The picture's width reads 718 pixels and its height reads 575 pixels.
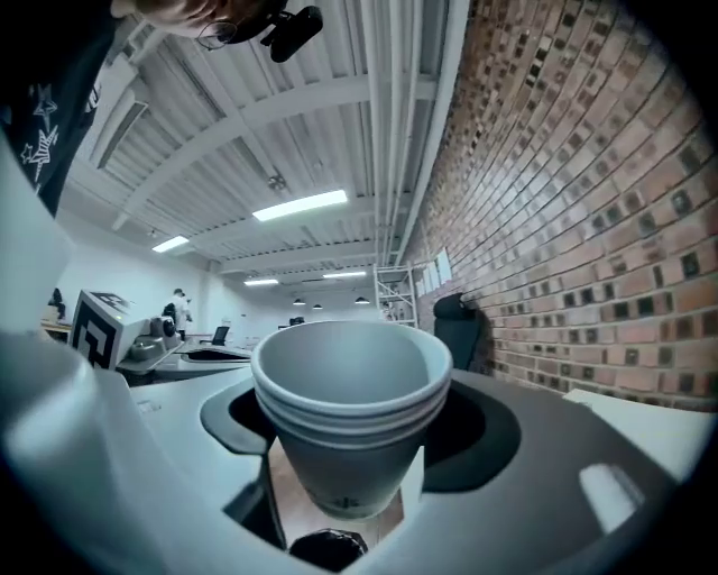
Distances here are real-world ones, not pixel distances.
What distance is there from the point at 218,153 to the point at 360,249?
3.04 meters

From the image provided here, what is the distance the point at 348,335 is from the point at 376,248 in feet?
10.80

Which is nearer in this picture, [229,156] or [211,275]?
[229,156]

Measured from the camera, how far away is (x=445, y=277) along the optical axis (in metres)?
1.35

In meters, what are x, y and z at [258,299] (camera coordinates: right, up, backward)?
(-2.949, -0.544, -4.708)

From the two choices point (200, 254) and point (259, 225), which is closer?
point (259, 225)

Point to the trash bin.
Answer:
(324, 553)

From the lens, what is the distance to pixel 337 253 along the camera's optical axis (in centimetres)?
378.5

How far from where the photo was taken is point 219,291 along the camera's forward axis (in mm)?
3998

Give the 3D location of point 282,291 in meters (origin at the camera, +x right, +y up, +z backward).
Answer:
(-2.209, -0.302, -4.827)

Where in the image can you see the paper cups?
[353,414]

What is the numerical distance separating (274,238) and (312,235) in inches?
32.64

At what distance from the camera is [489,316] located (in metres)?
0.78

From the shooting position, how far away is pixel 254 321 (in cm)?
464.0

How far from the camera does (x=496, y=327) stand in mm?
717

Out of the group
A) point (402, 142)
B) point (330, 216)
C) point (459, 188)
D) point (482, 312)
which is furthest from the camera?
point (330, 216)

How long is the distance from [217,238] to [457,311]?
148.91 inches

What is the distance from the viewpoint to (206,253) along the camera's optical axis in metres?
3.42

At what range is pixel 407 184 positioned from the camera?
7.020 feet
